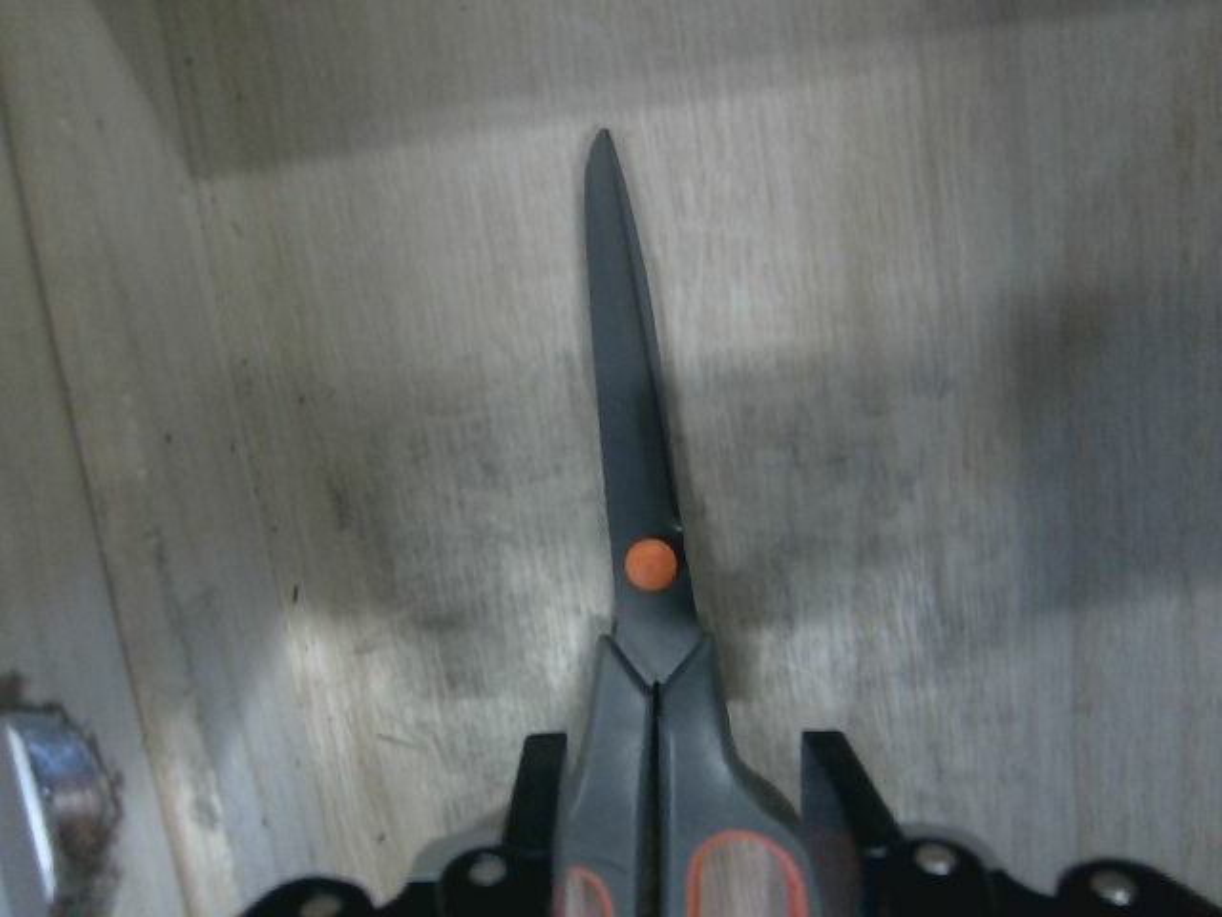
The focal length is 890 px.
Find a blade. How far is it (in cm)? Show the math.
Position in the image: (655, 621)
Opposite edges: (589, 159), (663, 680)
Apparent span = √((663 − 589)² + (680 − 159)²) = 526 px
Real span ≈ 9.7 cm
Distance from the camera = focal length × real span ÷ apparent span = 890 × 9.7 ÷ 526 = 16.4 cm
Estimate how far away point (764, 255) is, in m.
0.167
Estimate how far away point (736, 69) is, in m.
0.162
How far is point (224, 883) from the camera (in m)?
0.151
